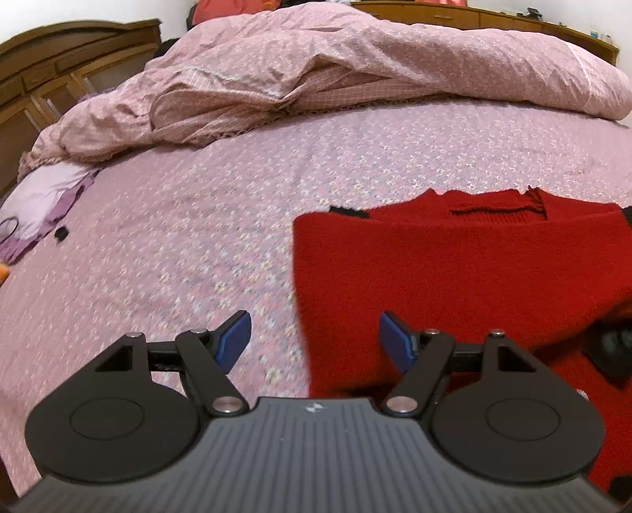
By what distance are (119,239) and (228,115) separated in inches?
12.75

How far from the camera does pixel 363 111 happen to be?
1.735ft

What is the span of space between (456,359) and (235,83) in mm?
602

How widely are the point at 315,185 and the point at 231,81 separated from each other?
0.342 metres

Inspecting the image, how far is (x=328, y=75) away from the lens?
0.492m

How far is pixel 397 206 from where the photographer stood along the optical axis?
292 millimetres

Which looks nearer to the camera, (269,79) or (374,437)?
(374,437)

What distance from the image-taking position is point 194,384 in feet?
0.219

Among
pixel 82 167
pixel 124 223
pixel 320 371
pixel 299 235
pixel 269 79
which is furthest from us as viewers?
pixel 82 167

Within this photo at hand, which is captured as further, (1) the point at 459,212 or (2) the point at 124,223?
(2) the point at 124,223

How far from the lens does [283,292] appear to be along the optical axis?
0.802ft

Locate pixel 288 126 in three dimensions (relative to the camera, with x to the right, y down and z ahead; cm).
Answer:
(-5.0, -23.0, 52.6)

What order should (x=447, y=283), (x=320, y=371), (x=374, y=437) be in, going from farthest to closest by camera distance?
(x=447, y=283)
(x=320, y=371)
(x=374, y=437)

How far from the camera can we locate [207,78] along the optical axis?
50.5 cm

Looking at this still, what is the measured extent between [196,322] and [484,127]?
0.535 m

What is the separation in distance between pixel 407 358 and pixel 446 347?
1.5cm

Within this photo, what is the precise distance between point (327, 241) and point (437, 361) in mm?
157

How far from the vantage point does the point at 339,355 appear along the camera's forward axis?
0.163 m

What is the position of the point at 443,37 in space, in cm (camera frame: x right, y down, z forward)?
(26.4, -43.5, 45.1)

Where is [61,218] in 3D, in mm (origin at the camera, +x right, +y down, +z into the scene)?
(-531, -62, 447)

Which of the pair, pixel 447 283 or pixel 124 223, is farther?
pixel 124 223

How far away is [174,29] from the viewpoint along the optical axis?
1.595m

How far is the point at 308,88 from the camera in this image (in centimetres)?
50.5
